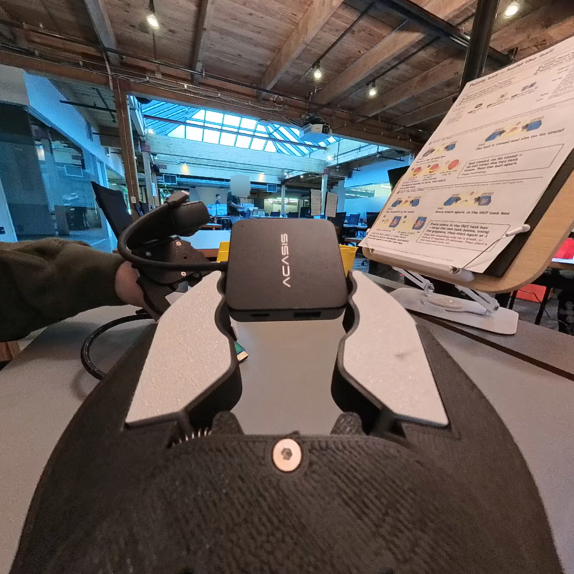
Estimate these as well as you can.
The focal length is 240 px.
Estimate how far from the lens the printed sheet seen at (465, 186) is.
(A) 0.9m
(B) 0.4m
(C) 0.2m
B
Depth to the spot at (231, 9), please.
(A) 6.2m
(B) 3.1m
B
What margin of depth does the spot at (302, 17) have over the grey table seen at (497, 388)?
(A) 1.3m
(B) 2.9m
(C) 6.5m
(D) 0.6m
B
Depth to the spot at (17, 282), please.
(A) 0.2m
(B) 0.3m
B
The grey table seen at (497, 388) is how far from the spot at (302, 17)?
(A) 20.9m
(B) 4.7m
(C) 2.2m
(D) 9.9m
B
